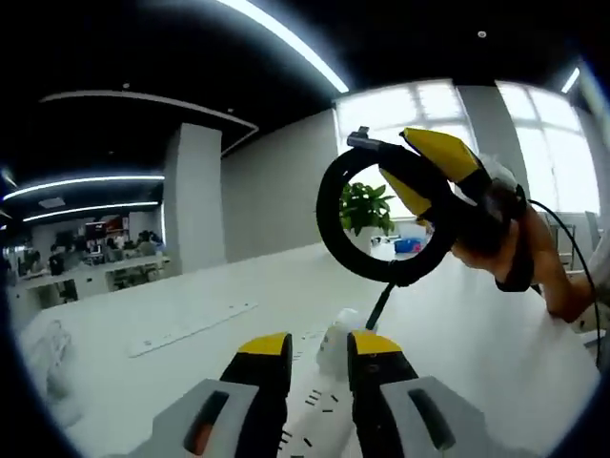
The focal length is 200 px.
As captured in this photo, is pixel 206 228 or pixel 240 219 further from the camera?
pixel 240 219

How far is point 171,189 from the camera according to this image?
2206 millimetres

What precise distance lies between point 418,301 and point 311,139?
2.694 meters

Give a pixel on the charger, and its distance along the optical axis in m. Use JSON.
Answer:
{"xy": [335, 345], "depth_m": 0.143}

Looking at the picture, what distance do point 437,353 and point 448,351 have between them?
14 millimetres

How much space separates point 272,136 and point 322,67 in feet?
5.200

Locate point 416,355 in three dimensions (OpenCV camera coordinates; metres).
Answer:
(0.115, 0.131, 0.180)

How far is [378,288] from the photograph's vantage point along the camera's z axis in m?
0.437

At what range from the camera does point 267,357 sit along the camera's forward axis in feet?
0.262

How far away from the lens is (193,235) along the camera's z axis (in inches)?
91.51

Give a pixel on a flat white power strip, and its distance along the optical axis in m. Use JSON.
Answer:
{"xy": [191, 327], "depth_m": 0.283}

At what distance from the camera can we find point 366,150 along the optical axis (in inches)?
4.51

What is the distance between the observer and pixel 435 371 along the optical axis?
0.144 metres

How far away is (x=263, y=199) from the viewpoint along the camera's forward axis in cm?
305.0

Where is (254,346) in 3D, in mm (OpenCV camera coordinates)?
(-30, 54, 89)

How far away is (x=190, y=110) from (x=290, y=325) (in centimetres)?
303.7

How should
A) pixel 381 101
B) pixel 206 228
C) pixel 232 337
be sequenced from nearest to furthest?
pixel 232 337 → pixel 381 101 → pixel 206 228

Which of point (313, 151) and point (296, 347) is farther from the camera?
point (313, 151)

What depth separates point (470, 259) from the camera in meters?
0.138

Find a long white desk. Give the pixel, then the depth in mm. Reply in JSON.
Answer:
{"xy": [238, 286], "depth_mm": 551}
